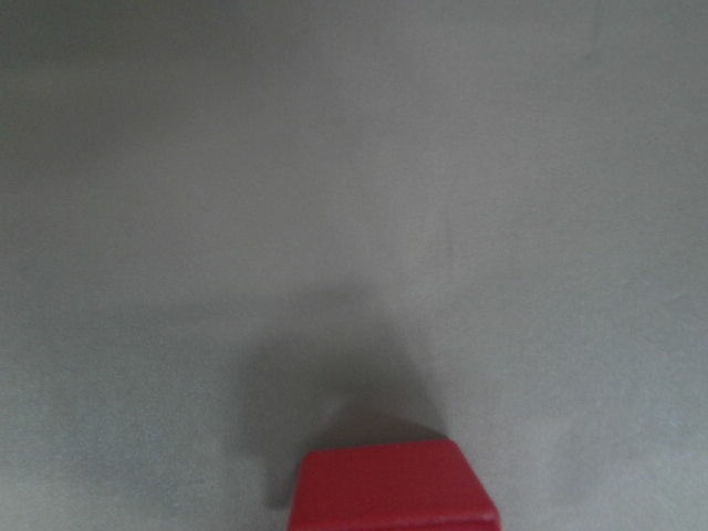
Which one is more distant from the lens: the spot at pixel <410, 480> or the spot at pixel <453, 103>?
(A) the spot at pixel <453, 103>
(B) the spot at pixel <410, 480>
A
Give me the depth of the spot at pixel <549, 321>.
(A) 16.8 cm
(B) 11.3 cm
A
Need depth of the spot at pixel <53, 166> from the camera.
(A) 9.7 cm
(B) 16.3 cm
B
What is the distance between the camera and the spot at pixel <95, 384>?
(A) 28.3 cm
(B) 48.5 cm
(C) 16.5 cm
C
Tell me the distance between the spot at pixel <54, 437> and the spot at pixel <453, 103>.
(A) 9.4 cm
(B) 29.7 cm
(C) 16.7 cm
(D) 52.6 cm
C
